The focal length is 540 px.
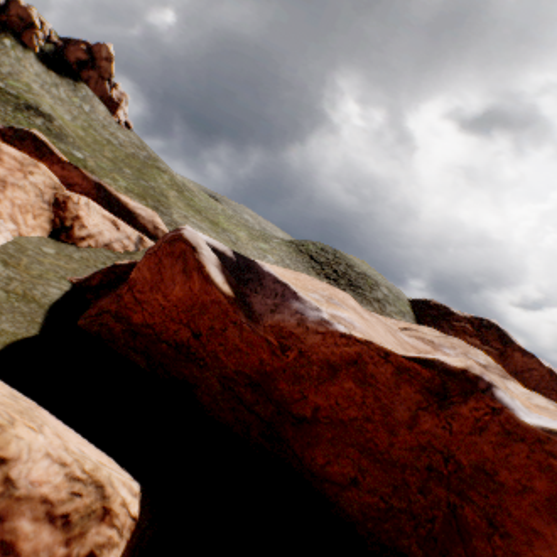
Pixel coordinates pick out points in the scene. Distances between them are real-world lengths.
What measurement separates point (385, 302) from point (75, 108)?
42.1 metres

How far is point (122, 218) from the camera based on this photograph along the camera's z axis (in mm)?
35964

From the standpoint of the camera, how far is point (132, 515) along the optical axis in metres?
11.4

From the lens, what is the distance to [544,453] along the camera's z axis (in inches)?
509

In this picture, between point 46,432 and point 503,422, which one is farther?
point 503,422

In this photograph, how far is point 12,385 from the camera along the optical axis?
15473 millimetres

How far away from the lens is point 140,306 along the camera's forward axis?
65.0ft

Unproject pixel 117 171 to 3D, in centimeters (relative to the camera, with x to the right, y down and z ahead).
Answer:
(-1498, -994, 4997)

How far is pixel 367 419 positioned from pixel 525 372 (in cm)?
4711

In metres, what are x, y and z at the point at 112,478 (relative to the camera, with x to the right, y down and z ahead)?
(-3.53, 4.25, 11.42)

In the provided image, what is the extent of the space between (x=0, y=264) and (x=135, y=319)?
280 inches

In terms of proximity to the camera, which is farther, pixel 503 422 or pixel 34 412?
pixel 503 422

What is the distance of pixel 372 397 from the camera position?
51.6 ft

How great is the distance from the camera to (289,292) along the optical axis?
1779cm

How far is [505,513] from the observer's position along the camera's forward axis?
13.7 metres

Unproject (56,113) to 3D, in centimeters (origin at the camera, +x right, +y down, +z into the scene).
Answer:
(-2235, -1655, 5407)

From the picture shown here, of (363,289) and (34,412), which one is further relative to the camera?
(363,289)

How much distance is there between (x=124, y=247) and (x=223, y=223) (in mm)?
25740

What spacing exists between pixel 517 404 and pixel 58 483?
1096 cm

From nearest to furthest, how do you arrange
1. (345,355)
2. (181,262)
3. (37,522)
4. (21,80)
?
(37,522), (345,355), (181,262), (21,80)

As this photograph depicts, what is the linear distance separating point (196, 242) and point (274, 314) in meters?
4.07

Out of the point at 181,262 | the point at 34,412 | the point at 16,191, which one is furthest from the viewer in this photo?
the point at 16,191

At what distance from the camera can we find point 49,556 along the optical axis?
984 cm
